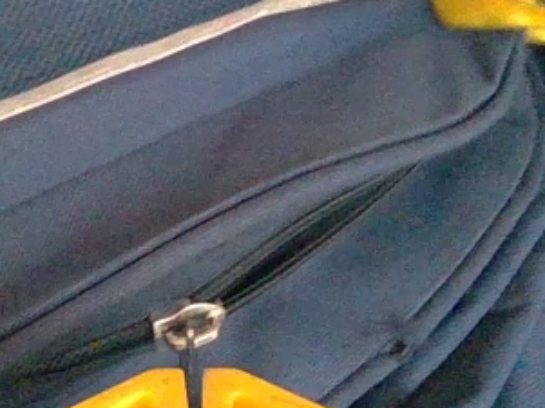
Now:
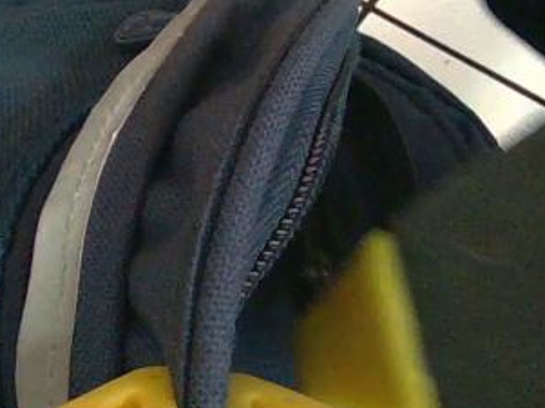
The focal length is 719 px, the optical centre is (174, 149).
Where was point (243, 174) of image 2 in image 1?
moved
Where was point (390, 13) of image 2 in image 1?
out of view
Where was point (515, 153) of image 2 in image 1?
moved
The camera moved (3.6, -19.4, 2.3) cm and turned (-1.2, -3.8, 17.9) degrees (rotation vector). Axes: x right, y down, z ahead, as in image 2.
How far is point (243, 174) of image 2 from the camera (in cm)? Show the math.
Same point in image 1: it moved, so can't triangulate
Depth by eye: about 8.9 cm
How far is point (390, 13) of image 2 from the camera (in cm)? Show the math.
Same point in image 1: out of view, so can't triangulate
Depth by eye: about 34.6 cm
